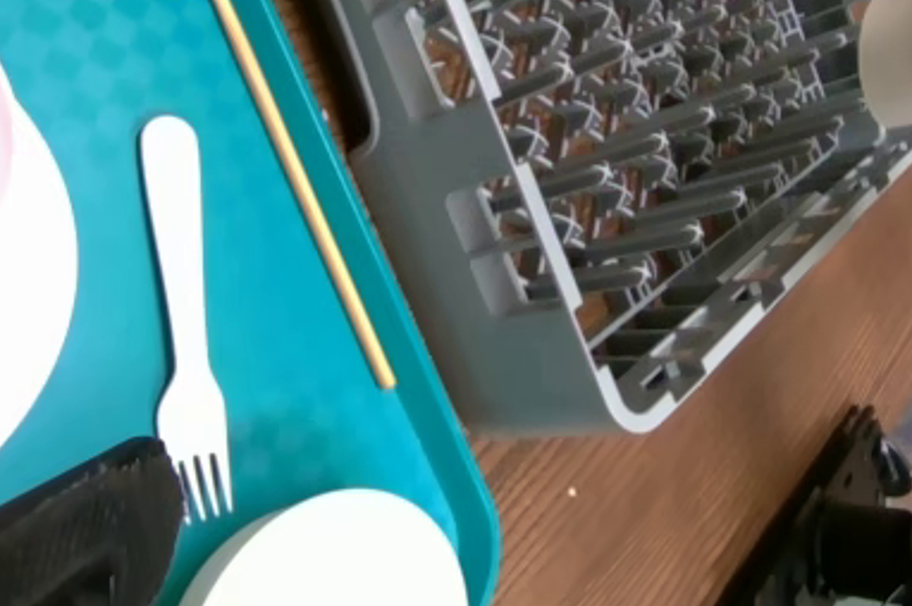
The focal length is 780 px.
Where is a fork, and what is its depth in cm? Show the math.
Location: (194, 416)
Edge pixels: (164, 117), (201, 518)
Size in pixels = sqrt((201 - 164)^2 + (518 - 117)^2) = 403 px
True size ≈ 16.0 cm
Depth = focal length * true size / size in pixels = 780 * 16.0 / 403 = 31.0 cm
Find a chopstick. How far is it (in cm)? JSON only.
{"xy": [230, 22], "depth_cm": 34.4}
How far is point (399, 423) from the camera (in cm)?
37.0
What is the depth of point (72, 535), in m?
0.075
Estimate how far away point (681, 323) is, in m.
0.437
